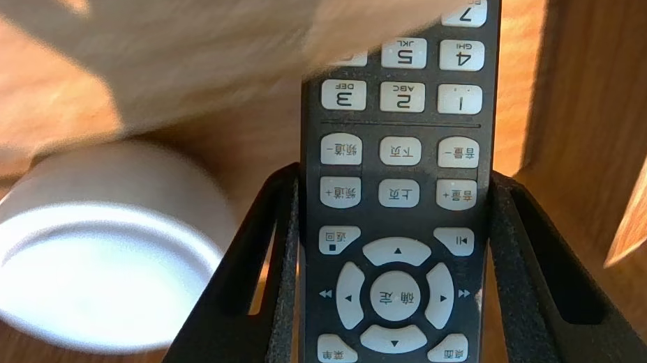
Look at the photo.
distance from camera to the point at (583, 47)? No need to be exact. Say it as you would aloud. six inches
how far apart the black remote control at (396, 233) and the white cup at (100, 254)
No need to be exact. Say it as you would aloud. four inches
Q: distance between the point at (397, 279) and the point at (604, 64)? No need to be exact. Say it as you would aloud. four inches
